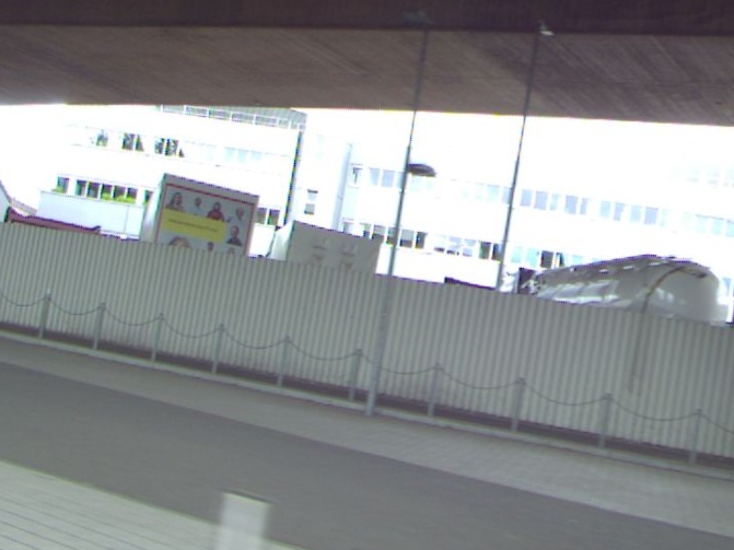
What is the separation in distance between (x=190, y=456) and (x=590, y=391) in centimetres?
1302

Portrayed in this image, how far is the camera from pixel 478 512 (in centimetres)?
955

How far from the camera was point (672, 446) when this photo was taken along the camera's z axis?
21.2 m

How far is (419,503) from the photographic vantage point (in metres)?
9.48

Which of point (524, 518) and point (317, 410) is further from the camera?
point (317, 410)

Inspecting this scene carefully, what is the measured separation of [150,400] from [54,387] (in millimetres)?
1275

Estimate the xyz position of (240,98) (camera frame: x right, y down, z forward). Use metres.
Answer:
(-4.58, -6.23, 41.00)

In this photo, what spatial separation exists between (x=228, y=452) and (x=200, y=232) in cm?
1842

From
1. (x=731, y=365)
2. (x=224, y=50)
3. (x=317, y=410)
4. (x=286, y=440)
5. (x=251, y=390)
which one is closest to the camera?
(x=286, y=440)

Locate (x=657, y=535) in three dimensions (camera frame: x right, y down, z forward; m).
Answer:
(2.73, 2.35, 9.80)

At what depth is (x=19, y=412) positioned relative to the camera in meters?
12.0

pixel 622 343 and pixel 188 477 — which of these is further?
pixel 622 343

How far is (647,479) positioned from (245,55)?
23.3 metres

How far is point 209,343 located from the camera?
85.2 feet

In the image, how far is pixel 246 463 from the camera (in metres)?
10.6

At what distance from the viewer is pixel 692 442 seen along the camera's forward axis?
2115cm

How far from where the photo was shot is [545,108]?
32.8m

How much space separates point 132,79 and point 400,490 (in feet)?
112

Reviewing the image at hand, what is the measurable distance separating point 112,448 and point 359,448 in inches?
145

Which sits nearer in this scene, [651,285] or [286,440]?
[286,440]

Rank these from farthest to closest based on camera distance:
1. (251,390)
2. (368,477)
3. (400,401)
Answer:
(400,401) → (251,390) → (368,477)

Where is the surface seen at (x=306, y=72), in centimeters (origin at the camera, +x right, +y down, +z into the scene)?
(-182, -617, 3519)

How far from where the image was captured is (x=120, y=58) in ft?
127
